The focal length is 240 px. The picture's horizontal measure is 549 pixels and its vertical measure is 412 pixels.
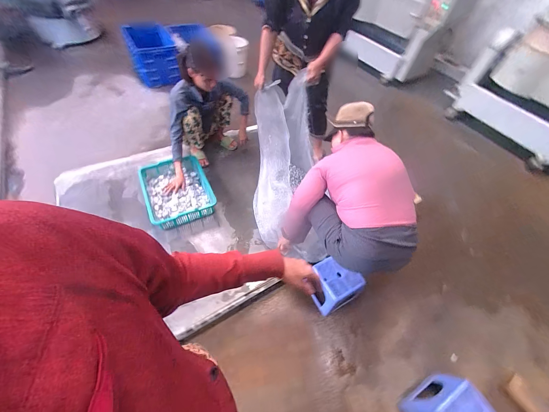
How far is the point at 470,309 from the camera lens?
4.802 ft

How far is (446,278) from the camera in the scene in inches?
61.90

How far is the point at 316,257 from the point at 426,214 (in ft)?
3.511

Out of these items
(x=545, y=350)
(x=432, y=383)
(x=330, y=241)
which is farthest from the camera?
(x=545, y=350)

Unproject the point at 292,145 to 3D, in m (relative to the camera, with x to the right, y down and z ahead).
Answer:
(0.116, -0.395, 1.593)

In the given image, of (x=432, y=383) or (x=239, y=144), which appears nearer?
(x=432, y=383)

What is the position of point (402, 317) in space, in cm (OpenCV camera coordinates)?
(75.0, 65.5, 142.0)

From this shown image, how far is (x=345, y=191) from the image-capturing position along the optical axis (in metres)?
0.992

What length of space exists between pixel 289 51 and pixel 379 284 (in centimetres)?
149.5

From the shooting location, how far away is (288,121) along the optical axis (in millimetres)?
1517

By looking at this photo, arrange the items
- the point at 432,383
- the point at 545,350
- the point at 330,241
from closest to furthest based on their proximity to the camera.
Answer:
1. the point at 330,241
2. the point at 432,383
3. the point at 545,350

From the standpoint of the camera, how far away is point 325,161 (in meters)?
1.060

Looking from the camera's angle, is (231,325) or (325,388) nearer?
(325,388)

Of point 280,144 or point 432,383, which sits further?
point 280,144

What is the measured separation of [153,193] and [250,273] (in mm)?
1265

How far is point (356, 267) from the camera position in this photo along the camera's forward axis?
1.018 meters

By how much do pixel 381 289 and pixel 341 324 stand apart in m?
0.343

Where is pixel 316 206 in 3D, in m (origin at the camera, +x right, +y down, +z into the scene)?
(0.188, 0.004, 1.089)

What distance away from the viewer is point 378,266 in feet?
3.276

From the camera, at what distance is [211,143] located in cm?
189.6

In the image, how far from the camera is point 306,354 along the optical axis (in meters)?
1.247

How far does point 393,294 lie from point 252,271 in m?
1.352

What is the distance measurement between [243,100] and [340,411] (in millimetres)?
1847
